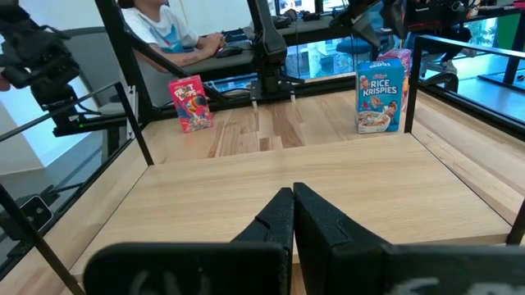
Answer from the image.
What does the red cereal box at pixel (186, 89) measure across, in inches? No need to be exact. Close to 3 inches.
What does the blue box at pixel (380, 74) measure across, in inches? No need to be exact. Close to 3 inches.
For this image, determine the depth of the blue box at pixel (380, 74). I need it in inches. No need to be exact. Maybe 18 inches.
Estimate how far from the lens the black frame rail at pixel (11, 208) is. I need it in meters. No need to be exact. Maybe 0.23 meters.
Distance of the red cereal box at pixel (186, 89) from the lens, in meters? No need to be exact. The depth is 0.61 meters.
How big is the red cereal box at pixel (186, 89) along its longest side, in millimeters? Best guess, 122 millimeters.
